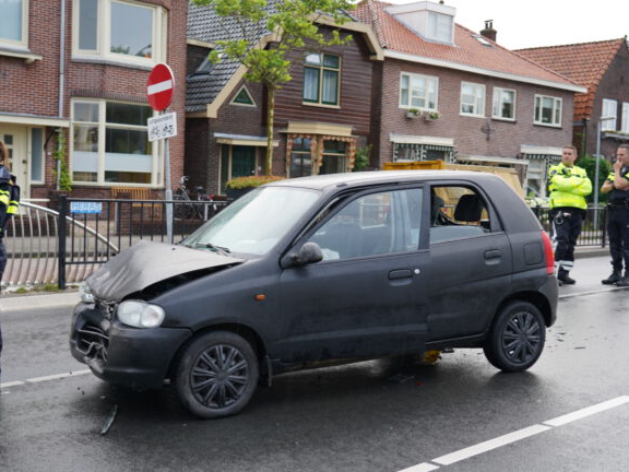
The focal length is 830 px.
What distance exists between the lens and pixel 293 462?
4.65 meters

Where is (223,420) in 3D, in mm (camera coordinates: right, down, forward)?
(-599, 1209, 5433)

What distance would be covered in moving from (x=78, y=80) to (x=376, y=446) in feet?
62.4

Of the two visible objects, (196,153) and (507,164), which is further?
(507,164)

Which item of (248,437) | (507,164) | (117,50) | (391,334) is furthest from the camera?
(507,164)

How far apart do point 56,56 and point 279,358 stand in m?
18.2

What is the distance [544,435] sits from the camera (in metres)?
5.24

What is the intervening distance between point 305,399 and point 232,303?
109 centimetres

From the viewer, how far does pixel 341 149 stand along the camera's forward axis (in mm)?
28957

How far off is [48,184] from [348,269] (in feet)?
57.3

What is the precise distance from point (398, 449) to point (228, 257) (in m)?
1.76

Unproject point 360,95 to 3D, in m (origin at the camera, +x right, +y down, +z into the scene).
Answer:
(1.67, -5.04, 29.63)

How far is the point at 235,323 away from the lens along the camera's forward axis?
5479 millimetres

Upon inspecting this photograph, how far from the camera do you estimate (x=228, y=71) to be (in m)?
25.5

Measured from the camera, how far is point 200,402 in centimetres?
538

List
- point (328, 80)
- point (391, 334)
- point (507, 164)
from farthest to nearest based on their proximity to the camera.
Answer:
point (507, 164)
point (328, 80)
point (391, 334)

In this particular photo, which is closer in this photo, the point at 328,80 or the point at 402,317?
the point at 402,317

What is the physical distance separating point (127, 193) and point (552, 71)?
947 inches

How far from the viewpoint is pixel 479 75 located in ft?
112

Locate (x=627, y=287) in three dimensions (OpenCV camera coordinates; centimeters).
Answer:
(479, 79, 1256)

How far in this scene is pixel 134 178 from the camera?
76.1 ft

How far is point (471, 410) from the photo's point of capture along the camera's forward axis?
5.79 m

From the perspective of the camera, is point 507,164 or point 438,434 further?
point 507,164
